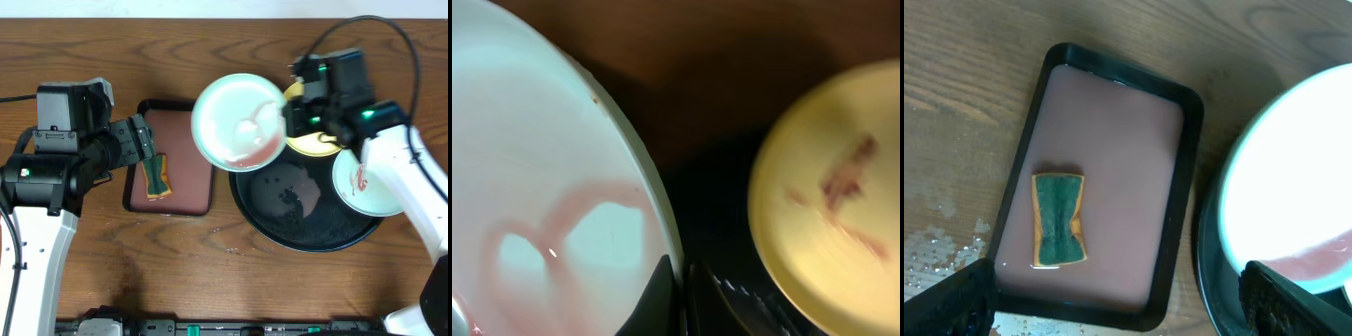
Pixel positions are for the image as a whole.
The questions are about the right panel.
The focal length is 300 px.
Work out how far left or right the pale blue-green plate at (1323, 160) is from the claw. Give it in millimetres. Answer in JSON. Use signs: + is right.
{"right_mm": 168}
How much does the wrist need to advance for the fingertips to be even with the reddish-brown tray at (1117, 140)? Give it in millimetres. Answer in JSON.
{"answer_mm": 262}
